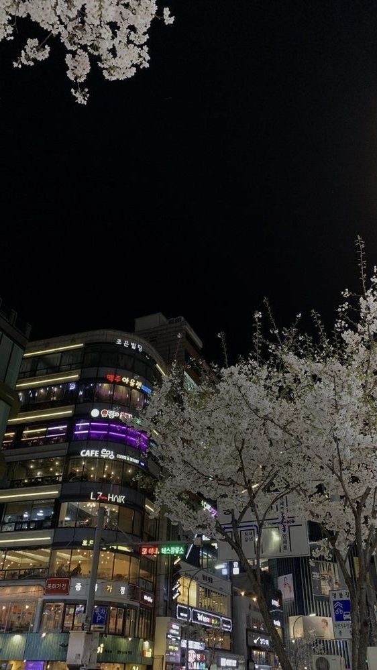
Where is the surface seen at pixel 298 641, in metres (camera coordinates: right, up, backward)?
(16.32, -45.35, -71.25)

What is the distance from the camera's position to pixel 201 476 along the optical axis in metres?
12.8

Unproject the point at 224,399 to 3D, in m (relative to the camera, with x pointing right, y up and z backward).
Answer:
(0.91, -1.63, -12.23)

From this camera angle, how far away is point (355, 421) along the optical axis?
10188 millimetres

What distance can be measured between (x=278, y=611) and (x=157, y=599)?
48844mm

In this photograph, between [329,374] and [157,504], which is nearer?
[329,374]

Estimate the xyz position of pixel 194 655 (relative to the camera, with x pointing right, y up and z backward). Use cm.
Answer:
(57, -2861, -4297)

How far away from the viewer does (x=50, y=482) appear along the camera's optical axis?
1452 inches

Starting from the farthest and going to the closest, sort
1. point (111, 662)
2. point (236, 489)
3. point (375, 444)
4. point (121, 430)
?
point (121, 430) → point (111, 662) → point (236, 489) → point (375, 444)

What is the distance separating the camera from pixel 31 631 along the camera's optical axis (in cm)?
3127

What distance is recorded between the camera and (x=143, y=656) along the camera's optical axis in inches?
1357

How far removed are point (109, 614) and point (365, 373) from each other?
29.1 m

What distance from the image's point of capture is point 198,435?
12.8 m

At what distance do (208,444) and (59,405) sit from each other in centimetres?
3021

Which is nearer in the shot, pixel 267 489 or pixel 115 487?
pixel 267 489

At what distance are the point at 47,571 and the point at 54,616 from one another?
2876 mm

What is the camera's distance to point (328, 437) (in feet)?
32.3

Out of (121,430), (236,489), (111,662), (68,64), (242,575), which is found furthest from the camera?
(242,575)

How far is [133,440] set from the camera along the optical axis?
38719 mm

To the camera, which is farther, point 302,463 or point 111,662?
point 111,662

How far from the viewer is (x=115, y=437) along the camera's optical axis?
38.0 metres

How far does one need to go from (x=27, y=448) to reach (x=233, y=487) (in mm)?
30279

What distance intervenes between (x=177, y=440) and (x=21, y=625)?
27019 mm
